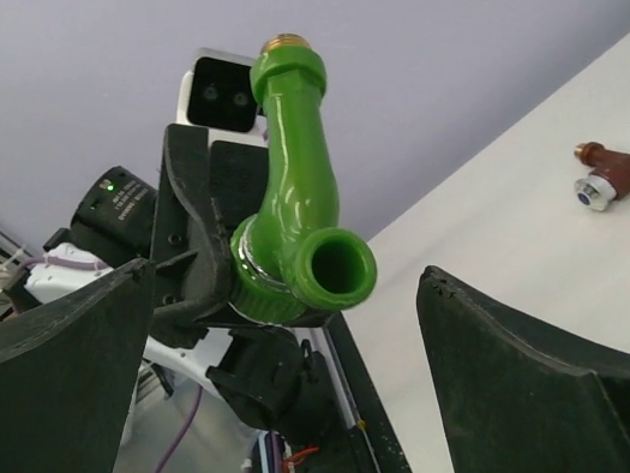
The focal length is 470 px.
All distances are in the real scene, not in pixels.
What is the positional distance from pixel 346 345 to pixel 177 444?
0.979 feet

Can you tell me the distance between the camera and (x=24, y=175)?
64.8 centimetres

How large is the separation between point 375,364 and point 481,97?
449 millimetres

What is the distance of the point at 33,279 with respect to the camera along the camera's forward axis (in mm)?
457

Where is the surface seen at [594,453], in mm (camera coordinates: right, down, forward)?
(37, 29, 65)

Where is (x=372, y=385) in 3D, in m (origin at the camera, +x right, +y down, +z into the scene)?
(0.064, 0.166, 0.532)

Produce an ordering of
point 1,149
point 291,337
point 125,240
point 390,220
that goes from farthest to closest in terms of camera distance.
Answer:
point 390,220 > point 1,149 > point 291,337 > point 125,240

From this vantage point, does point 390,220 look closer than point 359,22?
No

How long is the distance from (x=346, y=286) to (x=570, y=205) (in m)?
0.480

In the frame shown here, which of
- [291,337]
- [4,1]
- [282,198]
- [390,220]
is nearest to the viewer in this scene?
[282,198]

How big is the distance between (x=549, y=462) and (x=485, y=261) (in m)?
0.496

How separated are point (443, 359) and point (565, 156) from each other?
543 mm

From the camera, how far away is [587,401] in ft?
0.214

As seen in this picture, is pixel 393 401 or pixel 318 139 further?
pixel 393 401

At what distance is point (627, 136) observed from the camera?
0.537 m

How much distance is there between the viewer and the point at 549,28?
705 mm

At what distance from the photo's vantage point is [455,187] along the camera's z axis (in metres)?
0.678

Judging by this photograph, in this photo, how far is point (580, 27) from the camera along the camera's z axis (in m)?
0.713

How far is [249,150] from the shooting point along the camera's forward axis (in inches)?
10.06

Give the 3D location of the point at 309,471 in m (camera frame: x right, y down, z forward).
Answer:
(-0.007, 0.239, 0.487)

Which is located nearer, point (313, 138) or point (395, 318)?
point (313, 138)

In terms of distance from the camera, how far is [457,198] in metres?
0.656

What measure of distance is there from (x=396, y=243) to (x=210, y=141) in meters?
0.461
